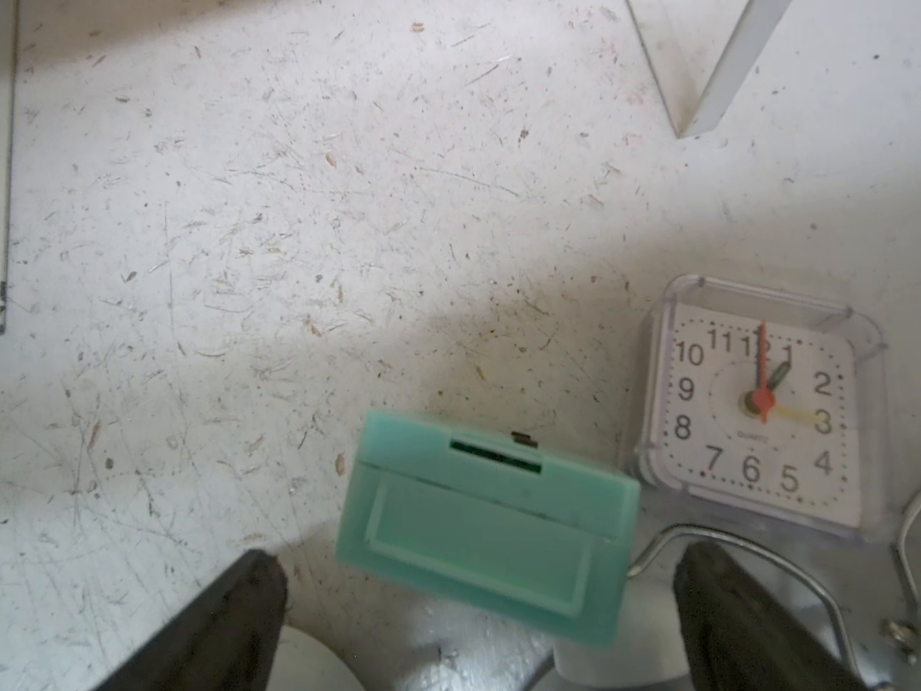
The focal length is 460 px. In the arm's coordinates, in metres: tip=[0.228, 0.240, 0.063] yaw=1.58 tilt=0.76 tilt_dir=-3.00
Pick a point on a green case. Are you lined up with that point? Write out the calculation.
Green case: pixel (499, 525)
Where the gripper would land if lowered straight down: (496, 536)
Error right in the image ≈ 0.005 m
Error up in the image ≈ 0.009 m
Image right, in the arm's axes = (cos(yaw), sin(yaw)) = (cos(1.58), sin(1.58)) = (-0.009, 1.000)
Image up, in the arm's axes = (-sin(yaw), cos(yaw)) = (-1.000, -0.009)
Move = error right × image right + error up × image up = 0.005 × (-0.009, 1.000) + 0.009 × (-1.000, -0.009) = (-0.009, 0.005) m
Target = tip + move = (0.228, 0.240) + (-0.009, 0.005) = (0.219, 0.245) m
Distance to move = √((-0.009)² + 0.005²) = 0.010 m
Lined up (within 0.02 m)? 0.010 < 0.02, so yes
